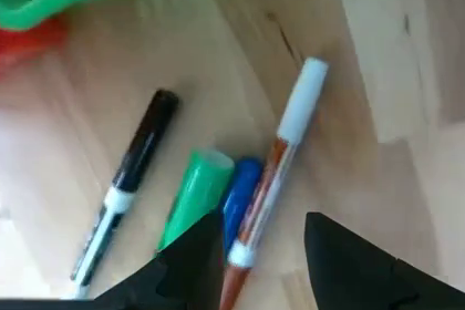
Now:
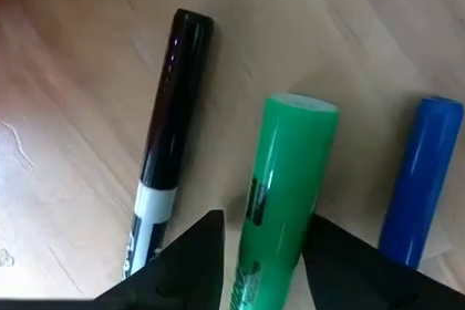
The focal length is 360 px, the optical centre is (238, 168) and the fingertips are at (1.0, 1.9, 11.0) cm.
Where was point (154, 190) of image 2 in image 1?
[120, 192]
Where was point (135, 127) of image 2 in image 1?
[117, 145]
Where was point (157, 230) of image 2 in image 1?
[116, 217]
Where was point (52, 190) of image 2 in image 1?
[51, 174]
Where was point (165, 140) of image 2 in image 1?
[134, 162]
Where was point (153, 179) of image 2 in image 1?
[121, 185]
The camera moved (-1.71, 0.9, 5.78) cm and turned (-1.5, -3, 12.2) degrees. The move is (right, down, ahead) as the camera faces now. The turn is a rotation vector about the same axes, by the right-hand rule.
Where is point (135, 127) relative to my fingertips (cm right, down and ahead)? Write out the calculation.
Same point in image 1: (117, 145)
Lens distortion: small
Without the rotation = (117, 145) rotated by (1.5, 3, -12.2) degrees = (134, 160)
Parallax in y = 160 - 127 = 33 px
Pixels from centre = 160 - 168 = -8 px
Depth = (focal length * move down - pixels from centre * move ahead) / parallax = (360 * 0.9 - (-8) * 5.78) / 33 = (324 - (-46.24)) / 33 = 370.24 / 33 = 11.2 cm
Right of the camera = (x - centre x) * depth / focal length = (135 - 238) * 11.2 / 360 = -3.2 cm
Down from the camera = (y - centre y) * depth / focal length = (127 - 168) * 11.2 / 360 = -1.3 cm
From the fingertips = (right, down, depth) - fingertips = (-3.2, -1.3, 11.2) - (1.0, 1.9, 11.0) = (-4.2, -3.2, 0.2) cm
Between the fingers? no
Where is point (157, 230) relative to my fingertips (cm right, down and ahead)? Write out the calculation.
Same point in image 1: (116, 217)
Lens distortion: small
Without the rotation = (116, 217) rotated by (1.5, 3, -12.2) degrees = (149, 229)
Parallax in x = 149 - 157 = -8 px, too small to triangulate
Estimated depth ≈ 10.6 cm
Right of the camera = (x - centre x) * depth / focal length = (157 - 238) * 10.6 / 360 = -2.4 cm
Down from the camera = (y - centre y) * depth / focal length = (230 - 168) * 10.6 / 360 = 1.8 cm
From the fingertips = (right, down, depth) - fingertips = (-2.4, 1.8, 10.6) - (1.0, 1.9, 11.0) = (-3.4, -0.1, -0.4) cm
Between the fingers? maybe
